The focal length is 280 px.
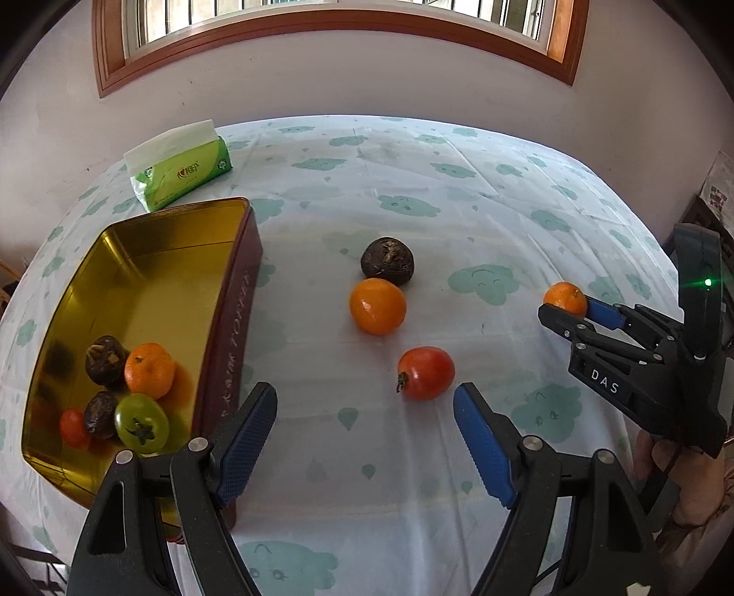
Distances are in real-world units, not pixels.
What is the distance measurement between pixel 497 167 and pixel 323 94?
537mm

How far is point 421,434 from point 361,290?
0.097 metres

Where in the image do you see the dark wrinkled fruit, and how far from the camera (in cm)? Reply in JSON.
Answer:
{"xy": [389, 262], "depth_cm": 20.3}

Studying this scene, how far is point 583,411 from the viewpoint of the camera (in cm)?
15.9

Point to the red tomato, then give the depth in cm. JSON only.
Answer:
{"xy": [426, 371], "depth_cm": 15.0}

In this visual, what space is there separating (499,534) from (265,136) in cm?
59.4

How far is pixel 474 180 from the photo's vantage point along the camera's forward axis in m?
0.342

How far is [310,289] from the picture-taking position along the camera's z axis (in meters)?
0.214

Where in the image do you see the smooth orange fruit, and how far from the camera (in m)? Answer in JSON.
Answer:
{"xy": [378, 306], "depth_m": 0.173}

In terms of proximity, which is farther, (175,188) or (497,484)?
(175,188)

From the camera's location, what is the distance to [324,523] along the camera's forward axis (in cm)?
12.0

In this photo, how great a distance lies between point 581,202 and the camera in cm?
36.7

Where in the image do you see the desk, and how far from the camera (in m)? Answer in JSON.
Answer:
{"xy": [458, 192], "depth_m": 0.313}

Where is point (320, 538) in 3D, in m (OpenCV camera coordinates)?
(-0.024, 0.122, 0.114)

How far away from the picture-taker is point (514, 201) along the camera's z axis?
0.320 meters

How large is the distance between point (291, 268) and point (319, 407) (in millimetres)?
117

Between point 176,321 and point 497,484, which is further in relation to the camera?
point 176,321

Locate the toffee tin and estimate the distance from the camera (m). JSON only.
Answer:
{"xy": [238, 293], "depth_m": 0.168}

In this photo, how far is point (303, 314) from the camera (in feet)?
0.654

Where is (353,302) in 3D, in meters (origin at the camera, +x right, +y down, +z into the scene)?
(-0.007, -0.006, 0.181)

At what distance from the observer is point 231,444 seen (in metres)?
0.071

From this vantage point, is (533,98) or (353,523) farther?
(533,98)
